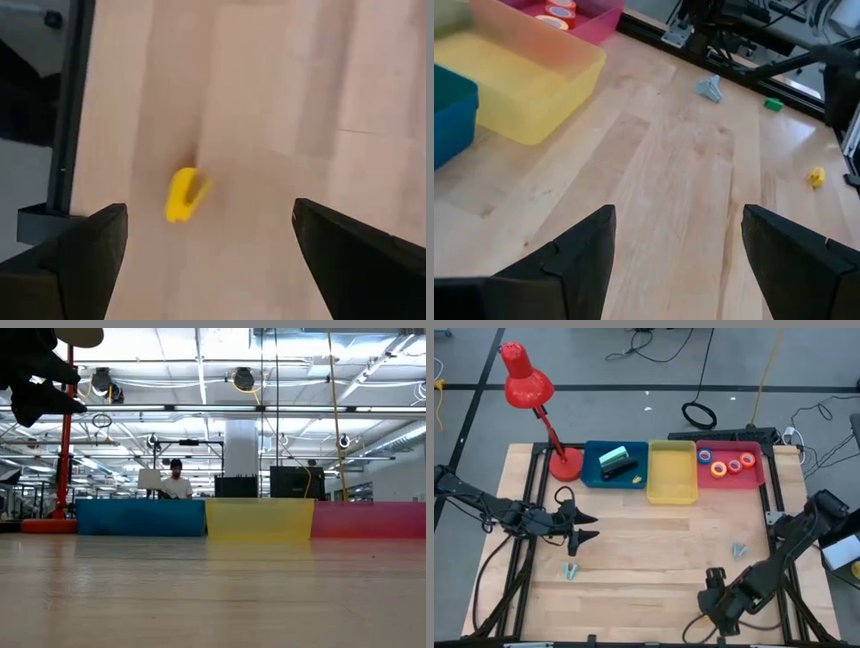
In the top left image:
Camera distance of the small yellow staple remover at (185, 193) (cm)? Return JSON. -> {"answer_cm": 19.1}
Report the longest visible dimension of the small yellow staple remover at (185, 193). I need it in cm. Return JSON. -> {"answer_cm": 3.8}
